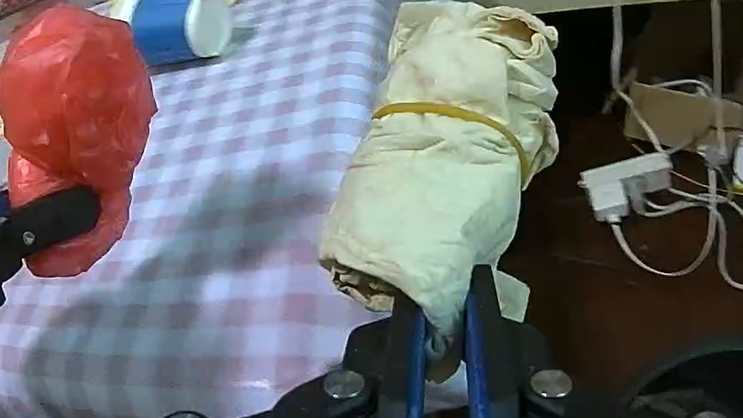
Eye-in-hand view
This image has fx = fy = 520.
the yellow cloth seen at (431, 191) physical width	4 cm
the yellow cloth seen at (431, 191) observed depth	12 cm
